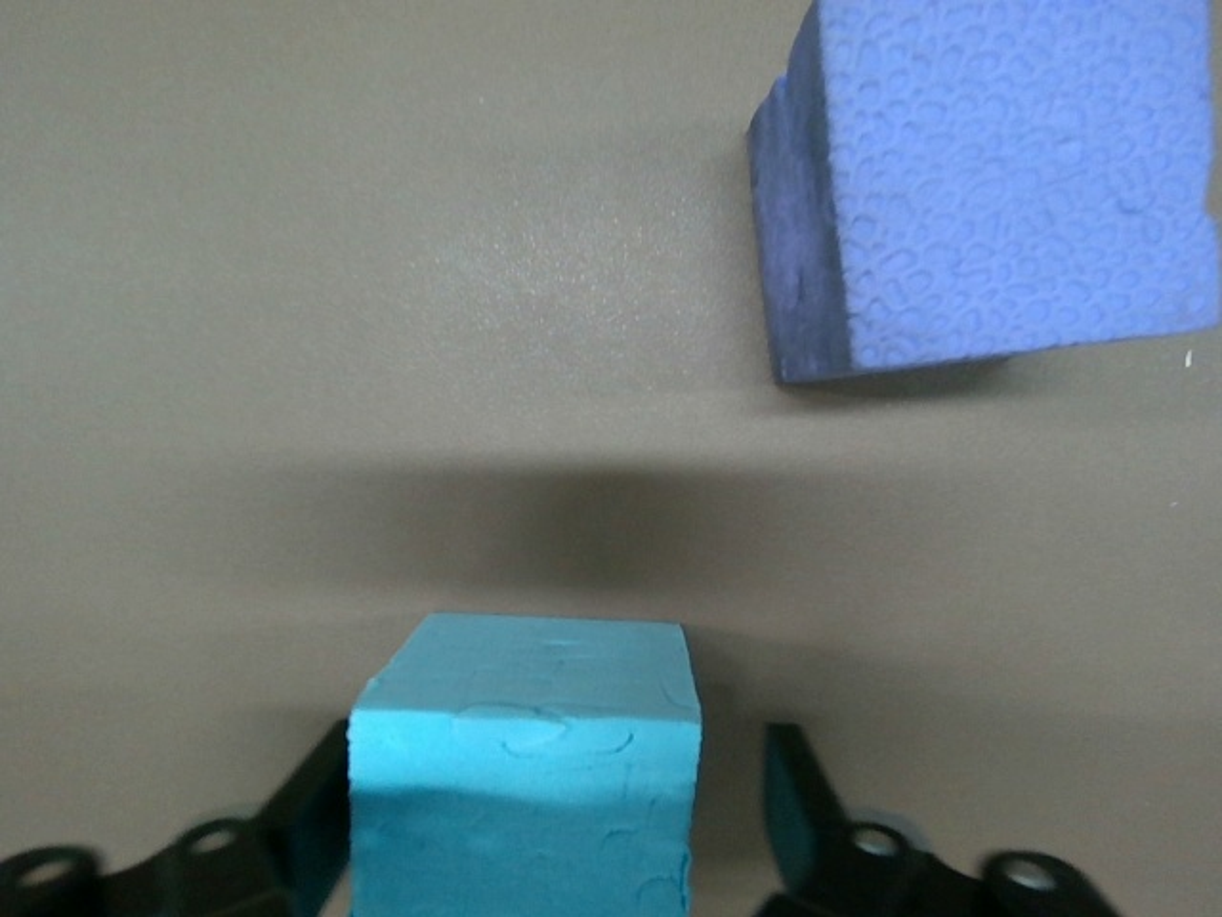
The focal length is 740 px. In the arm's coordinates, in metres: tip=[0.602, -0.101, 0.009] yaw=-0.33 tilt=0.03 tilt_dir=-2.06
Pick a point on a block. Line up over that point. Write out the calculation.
Block: pixel (524, 749)
Going straight down, the gripper lands at: (570, 746)
Error right in the picture ≈ -0.005 m
Error up in the picture ≈ 0.020 m
Picture right, in the arm's axes = (cos(yaw), sin(yaw)) = (cos(-0.33), sin(-0.33)) = (0.946, -0.324)
Picture up, in the arm's axes = (-sin(yaw), cos(yaw)) = (0.324, 0.946)
Move = error right × picture right + error up × picture up = -0.005 × (0.946, -0.324) + 0.020 × (0.324, 0.946) = (0.002, 0.021) m
Target = tip + move = (0.602, -0.101) + (0.002, 0.021) = (0.604, -0.080) m
Length of the move = √(0.002² + 0.021²) = 0.021 m
Lined up already (within 0.02 m)? 0.021 ≥ 0.02, so no
